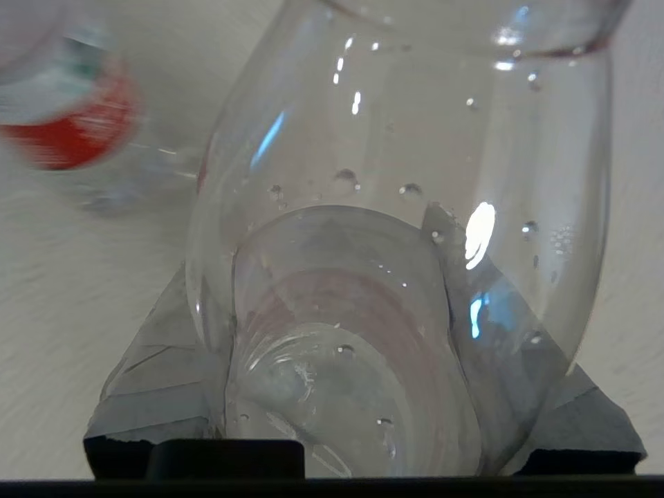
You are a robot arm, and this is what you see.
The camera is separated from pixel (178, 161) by 26.8 centimeters.
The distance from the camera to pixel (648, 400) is 22.9 centimeters.
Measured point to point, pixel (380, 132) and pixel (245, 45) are 11.3 centimeters apart.
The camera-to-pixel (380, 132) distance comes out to 27.8 centimeters.
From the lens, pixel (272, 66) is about 28.9 centimeters away.
